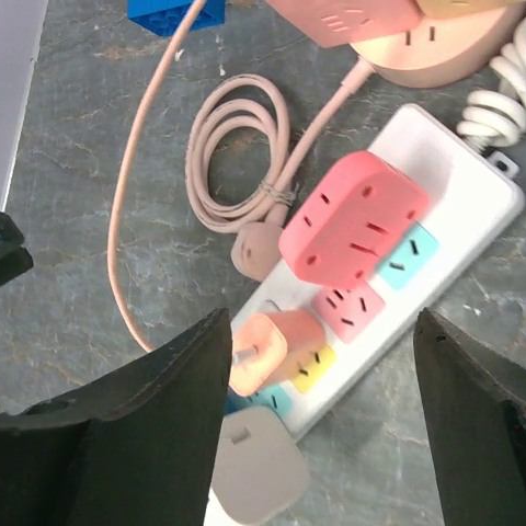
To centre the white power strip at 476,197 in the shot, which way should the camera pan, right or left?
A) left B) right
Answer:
B) right
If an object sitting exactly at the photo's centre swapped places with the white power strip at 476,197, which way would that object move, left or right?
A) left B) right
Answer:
B) right
